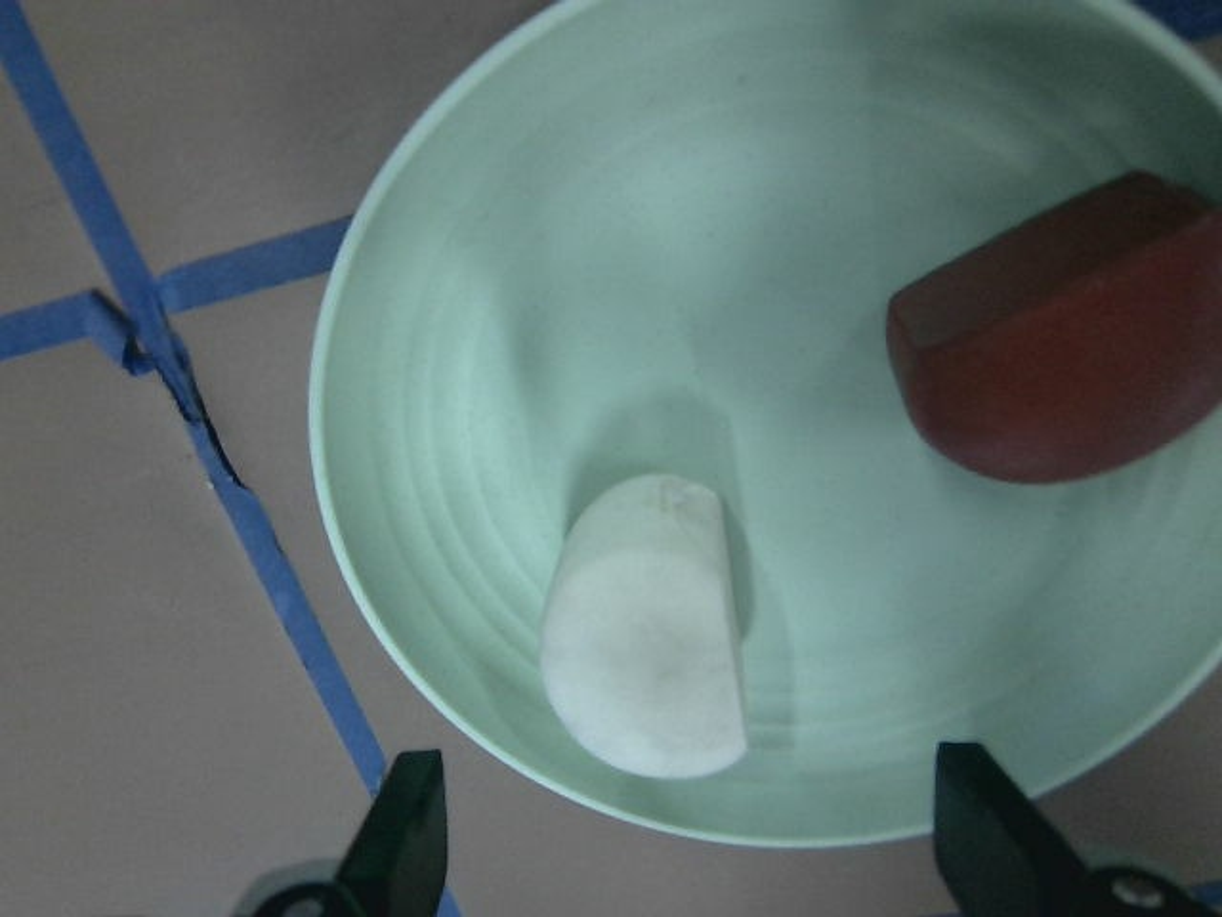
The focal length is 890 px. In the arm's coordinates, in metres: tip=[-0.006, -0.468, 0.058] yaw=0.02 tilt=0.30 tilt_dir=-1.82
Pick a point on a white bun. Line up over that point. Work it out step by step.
White bun: pixel (646, 627)
Where the gripper would land: (686, 694)
Error right in the image ≈ -0.008 m
Error up in the image ≈ 0.015 m
Image right, in the arm's axes = (cos(yaw), sin(yaw)) = (cos(0.02), sin(0.02)) = (1.000, 0.020)
Image up, in the arm's axes = (-sin(yaw), cos(yaw)) = (-0.020, 1.000)
Move = error right · image right + error up · image up = -0.008 · (1.000, 0.020) + 0.015 · (-0.020, 1.000) = (-0.008, 0.015) m
New position = tip + move = (-0.006, -0.468) + (-0.008, 0.015) = (-0.014, -0.453) m
Distance to move = √((-0.008)² + 0.015²) = 0.017 m
Lined up to begin with (within 0.02 m)? 0.017 < 0.02, so yes
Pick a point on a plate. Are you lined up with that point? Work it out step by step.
Plate: pixel (575, 230)
Where the gripper would land: (686, 694)
Error right in the image ≈ -0.023 m
Error up in the image ≈ 0.088 m
Image right, in the arm's axes = (cos(yaw), sin(yaw)) = (cos(0.02), sin(0.02)) = (1.000, 0.020)
Image up, in the arm's axes = (-sin(yaw), cos(yaw)) = (-0.020, 1.000)
Move = error right · image right + error up · image up = -0.023 · (1.000, 0.020) + 0.088 · (-0.020, 1.000) = (-0.025, 0.088) m
New position = tip + move = (-0.006, -0.468) + (-0.025, 0.088) = (-0.031, -0.380) m
Distance to move = √((-0.025)² + 0.088²) = 0.091 m
Lined up (within 0.02 m)? 0.091 ≥ 0.02, so no
